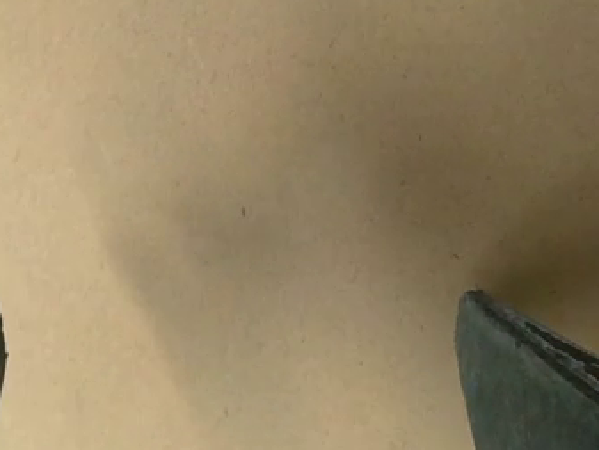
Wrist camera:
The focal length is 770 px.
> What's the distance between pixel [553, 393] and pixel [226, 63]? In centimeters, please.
About 9.1 centimeters
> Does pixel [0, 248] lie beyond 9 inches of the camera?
No
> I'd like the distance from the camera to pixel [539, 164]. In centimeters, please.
About 13.6 centimeters
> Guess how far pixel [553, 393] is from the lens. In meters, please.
About 0.106 meters
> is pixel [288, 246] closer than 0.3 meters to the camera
Yes
